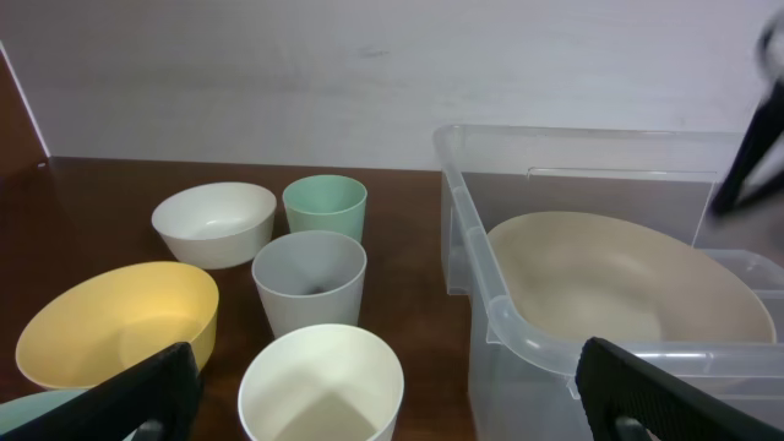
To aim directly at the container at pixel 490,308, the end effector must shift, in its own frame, down.
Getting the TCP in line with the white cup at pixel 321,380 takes 4.2 cm left and 11.3 cm down.
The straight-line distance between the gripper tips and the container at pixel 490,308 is 7.7 cm.
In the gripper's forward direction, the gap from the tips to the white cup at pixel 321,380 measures 9.6 cm.
